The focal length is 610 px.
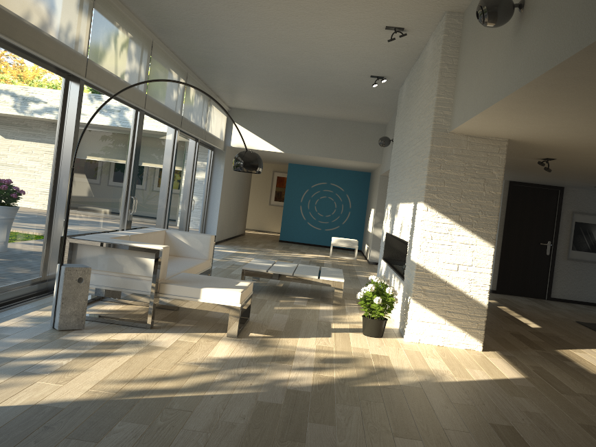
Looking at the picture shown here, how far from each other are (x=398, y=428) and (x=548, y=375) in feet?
7.28

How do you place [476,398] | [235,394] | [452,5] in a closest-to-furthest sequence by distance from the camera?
1. [235,394]
2. [476,398]
3. [452,5]

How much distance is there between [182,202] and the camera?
10930 millimetres

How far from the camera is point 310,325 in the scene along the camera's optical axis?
582cm

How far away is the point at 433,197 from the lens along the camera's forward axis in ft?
18.3

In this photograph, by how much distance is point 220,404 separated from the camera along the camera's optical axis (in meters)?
3.37

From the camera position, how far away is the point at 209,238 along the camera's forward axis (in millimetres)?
6940

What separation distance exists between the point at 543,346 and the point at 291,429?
399 centimetres

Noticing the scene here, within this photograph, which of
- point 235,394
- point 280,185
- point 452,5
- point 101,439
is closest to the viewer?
point 101,439

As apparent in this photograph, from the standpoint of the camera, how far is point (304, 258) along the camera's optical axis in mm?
12775

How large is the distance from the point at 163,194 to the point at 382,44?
4209 mm

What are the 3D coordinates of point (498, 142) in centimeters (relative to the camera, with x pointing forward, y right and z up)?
(553, 183, 74)

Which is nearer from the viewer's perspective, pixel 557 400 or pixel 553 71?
pixel 553 71

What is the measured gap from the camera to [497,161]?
554 centimetres

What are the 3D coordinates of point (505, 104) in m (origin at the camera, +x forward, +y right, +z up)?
(4.00, 1.37, 0.78)

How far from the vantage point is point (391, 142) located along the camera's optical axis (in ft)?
37.3

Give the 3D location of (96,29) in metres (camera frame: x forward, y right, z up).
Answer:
(5.92, -1.98, 1.91)

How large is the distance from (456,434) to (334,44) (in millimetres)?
5026

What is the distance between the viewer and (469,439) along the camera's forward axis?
10.8 feet

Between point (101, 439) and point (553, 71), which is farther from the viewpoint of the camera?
point (553, 71)

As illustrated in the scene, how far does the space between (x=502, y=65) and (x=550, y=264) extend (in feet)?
24.3

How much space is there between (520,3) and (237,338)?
10.5 feet

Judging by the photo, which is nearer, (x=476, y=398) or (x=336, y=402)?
(x=336, y=402)
